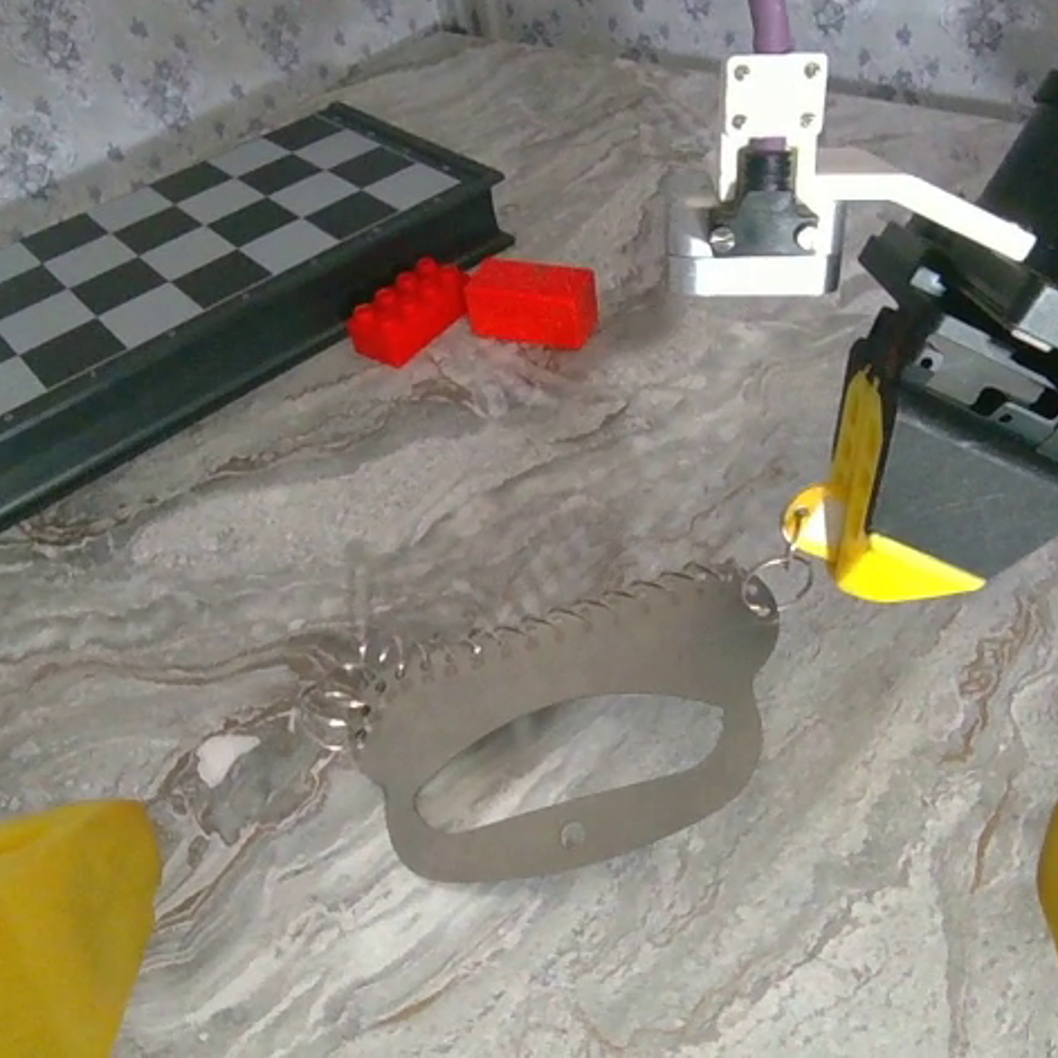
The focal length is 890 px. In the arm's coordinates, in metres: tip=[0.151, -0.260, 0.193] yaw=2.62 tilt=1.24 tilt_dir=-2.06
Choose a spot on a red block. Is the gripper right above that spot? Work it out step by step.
Red block: pixel (517, 299)
Spot straight below the gripper: below the picture
Offset right in the picture ≈ -0.048 m
Offset up in the picture ≈ 0.342 m
Picture right, in the arm's axes = (cos(yaw), sin(yaw)) = (cos(2.62), sin(2.62)) = (-0.867, 0.498)
Picture up, in the arm's axes = (-sin(yaw), cos(yaw)) = (-0.498, -0.867)
Move = offset right * picture right + offset up * picture up = -0.048 * (-0.867, 0.498) + 0.342 * (-0.498, -0.867) = (-0.129, -0.320) m
Target = tip + move = (0.151, -0.260) + (-0.129, -0.320) = (0.022, -0.580) m
Length of the move = sqrt((-0.129)^2 + (-0.320)^2) = 0.345 m
Lined up (within 0.02 m)? 0.345 >= 0.02, so no
